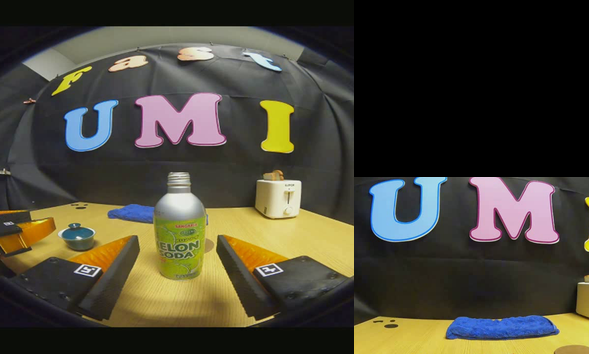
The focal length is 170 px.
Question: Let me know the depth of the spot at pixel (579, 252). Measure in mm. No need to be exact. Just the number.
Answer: 629

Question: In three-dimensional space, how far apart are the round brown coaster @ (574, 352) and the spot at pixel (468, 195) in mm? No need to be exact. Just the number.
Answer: 665

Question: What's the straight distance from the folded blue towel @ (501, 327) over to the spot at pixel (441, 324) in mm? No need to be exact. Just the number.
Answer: 249

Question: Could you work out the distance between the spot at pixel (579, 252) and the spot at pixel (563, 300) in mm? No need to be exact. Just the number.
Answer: 261

